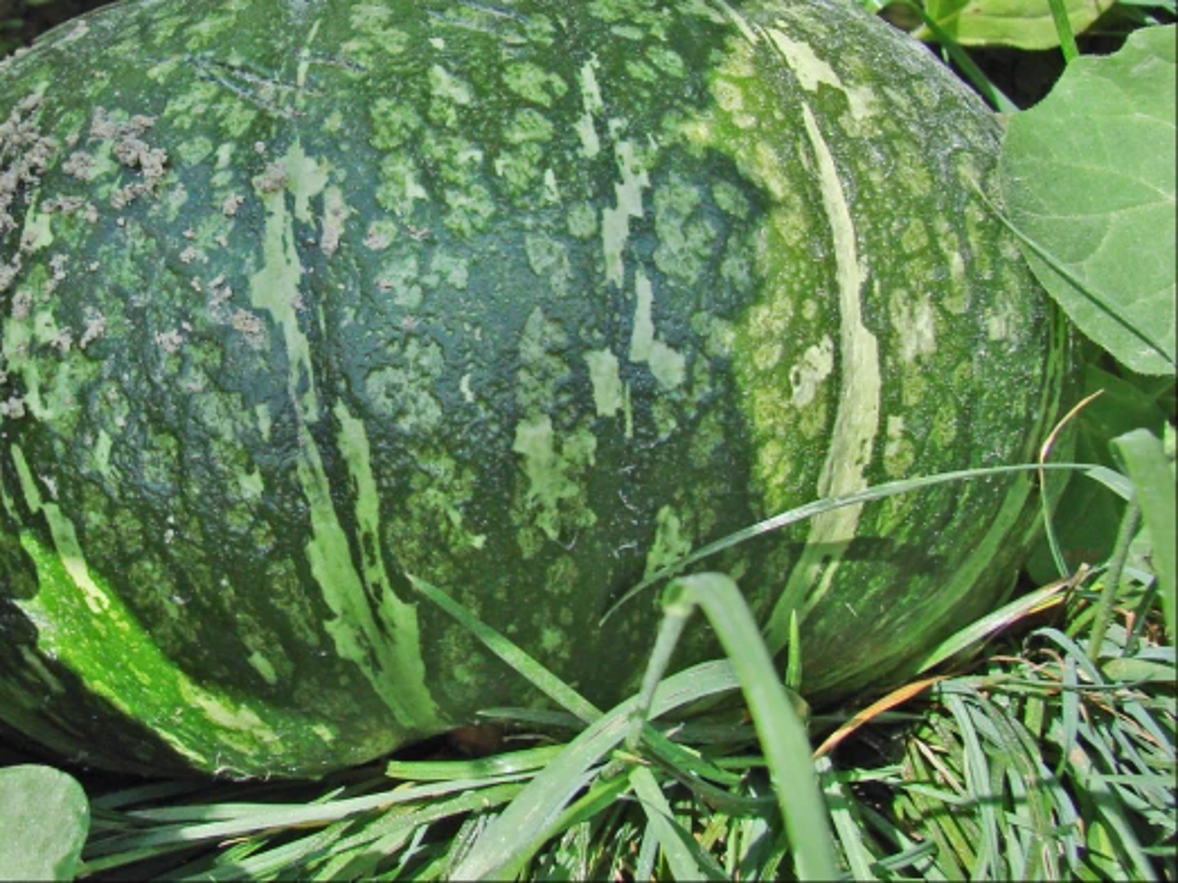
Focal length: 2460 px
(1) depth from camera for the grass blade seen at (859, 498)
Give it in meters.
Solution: 0.391 metres
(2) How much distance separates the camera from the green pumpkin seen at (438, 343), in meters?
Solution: 0.384 metres
